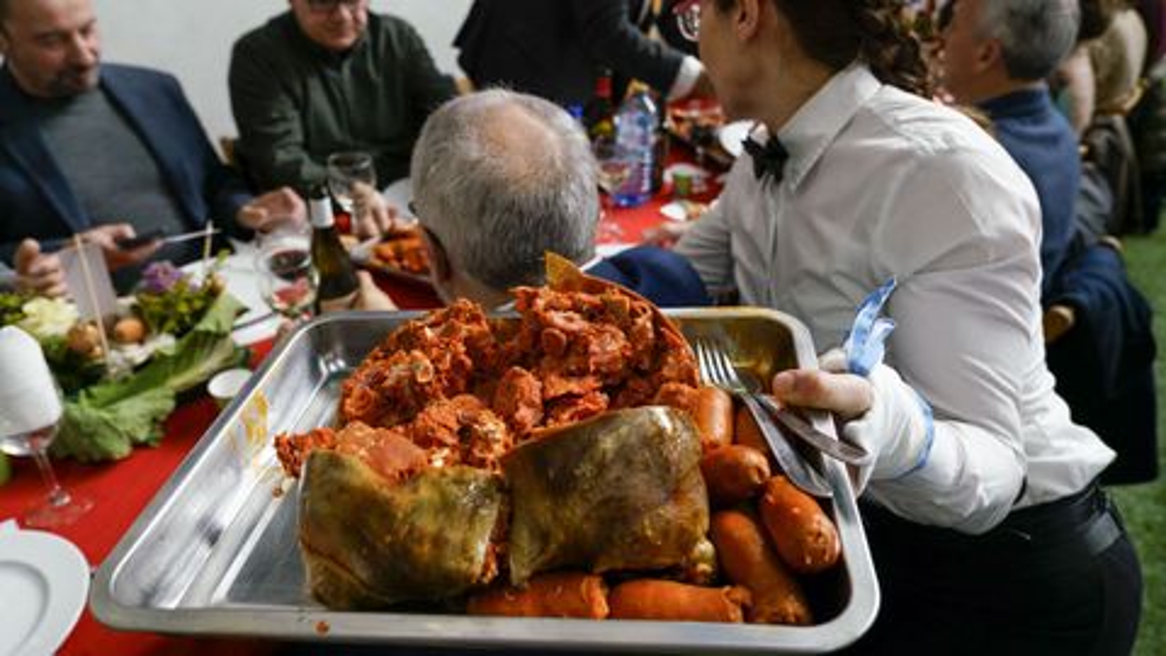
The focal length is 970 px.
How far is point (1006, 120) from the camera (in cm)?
170.0
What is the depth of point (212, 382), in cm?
127.8
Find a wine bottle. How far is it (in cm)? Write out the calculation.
Pixel: (329, 256)
Edges: (317, 188), (341, 309)
Size in pixels = sqrt((341 - 317)**2 + (309 - 188)**2) = 123 px
True size ~ 19.6 cm
Distance = focal length * true size / size in pixels = 970 * 19.6 / 123 = 154.6 cm
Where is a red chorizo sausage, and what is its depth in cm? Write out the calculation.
Pixel: (678, 601)
Edges: (610, 598), (746, 603)
Size in pixels = sqrt((746 - 610)**2 + (603 - 598)**2) = 136 px
True size ~ 10.2 cm
Distance = focal length * true size / size in pixels = 970 * 10.2 / 136 = 72.8 cm
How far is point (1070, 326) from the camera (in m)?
1.565
